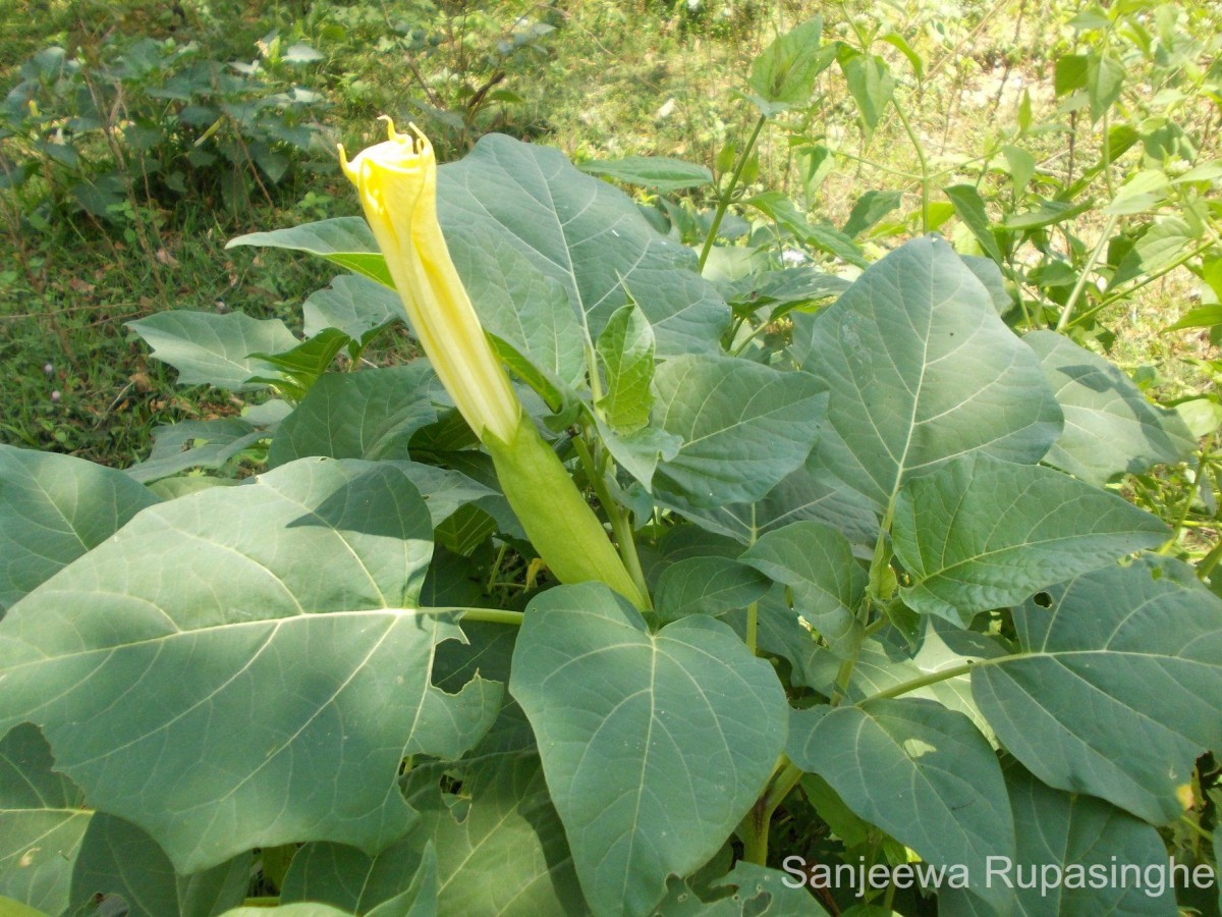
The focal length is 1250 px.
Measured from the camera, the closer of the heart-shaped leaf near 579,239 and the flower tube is the flower tube.
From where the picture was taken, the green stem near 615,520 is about 40.2 centimeters away.
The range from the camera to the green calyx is 36.8 centimeters.
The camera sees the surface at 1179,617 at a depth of 37.8 centimeters.
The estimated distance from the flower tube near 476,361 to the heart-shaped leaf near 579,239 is 12.1 centimeters.
